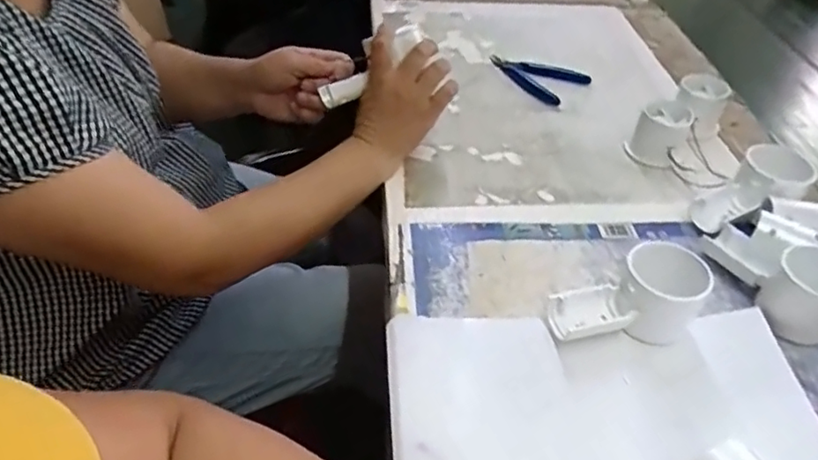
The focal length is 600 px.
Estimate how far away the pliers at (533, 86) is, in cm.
74.4
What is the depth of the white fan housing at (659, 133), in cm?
62.1
